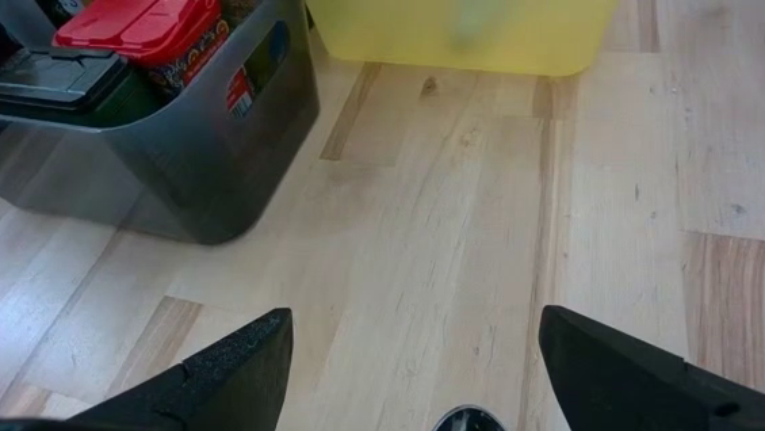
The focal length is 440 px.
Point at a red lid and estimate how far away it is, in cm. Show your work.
Location: (149, 29)
Opposite edges: (57, 33), (202, 33)
Span in the image = 202 - 57 = 145 px
Actual span ≈ 6.2 cm
Distance = focal length × actual span / span in the image = 440 × 6.2 / 145 = 18.8 cm
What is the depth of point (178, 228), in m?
0.21
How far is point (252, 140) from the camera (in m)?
0.21
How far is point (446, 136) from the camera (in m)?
0.24
